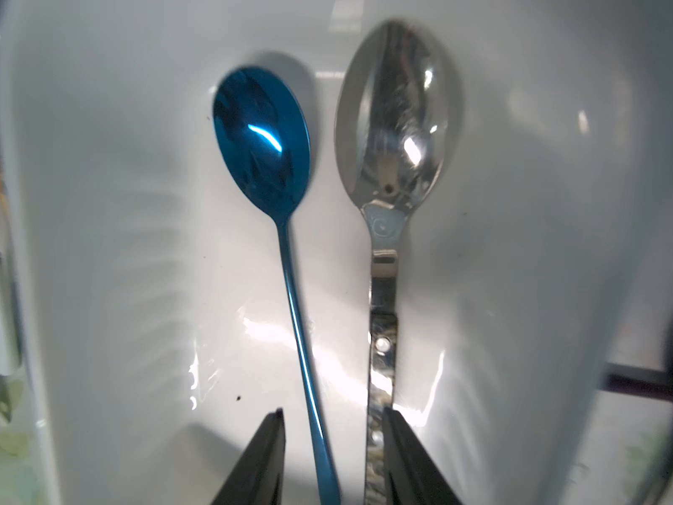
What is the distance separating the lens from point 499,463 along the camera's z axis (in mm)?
141

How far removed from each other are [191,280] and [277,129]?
0.088m

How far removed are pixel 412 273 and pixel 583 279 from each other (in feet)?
0.219

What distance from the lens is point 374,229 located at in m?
0.124

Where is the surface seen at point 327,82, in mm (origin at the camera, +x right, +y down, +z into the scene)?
(-4, -68, 123)

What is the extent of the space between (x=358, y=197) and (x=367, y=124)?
0.027m

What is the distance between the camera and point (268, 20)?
0.121m

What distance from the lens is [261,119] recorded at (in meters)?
0.118

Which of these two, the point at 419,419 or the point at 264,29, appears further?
the point at 419,419

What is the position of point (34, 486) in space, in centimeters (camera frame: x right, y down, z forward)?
(-23.1, 16.6, 20.0)

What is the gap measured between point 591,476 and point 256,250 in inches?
7.36

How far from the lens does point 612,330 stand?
0.123m

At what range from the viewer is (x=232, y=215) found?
140 mm

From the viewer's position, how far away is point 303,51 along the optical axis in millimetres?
121

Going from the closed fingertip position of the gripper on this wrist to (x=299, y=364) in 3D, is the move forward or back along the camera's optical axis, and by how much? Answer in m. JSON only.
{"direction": "forward", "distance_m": 0.055}

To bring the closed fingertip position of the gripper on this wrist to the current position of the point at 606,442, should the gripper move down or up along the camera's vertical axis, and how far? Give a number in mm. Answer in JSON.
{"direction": "down", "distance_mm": 27}

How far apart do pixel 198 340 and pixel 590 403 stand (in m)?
0.193

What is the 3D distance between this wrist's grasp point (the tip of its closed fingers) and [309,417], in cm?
6.6

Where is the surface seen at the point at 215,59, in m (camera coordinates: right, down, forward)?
(-0.054, -0.080, 0.125)

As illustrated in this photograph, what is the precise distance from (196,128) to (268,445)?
12.7 cm

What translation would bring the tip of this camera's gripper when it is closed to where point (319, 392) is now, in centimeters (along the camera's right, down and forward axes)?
(-0.5, 1.8, 5.6)

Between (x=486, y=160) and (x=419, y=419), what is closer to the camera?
(x=486, y=160)

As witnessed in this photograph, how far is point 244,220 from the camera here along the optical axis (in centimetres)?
13.9

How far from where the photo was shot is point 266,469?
6.8 centimetres

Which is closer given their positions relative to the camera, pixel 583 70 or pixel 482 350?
pixel 583 70
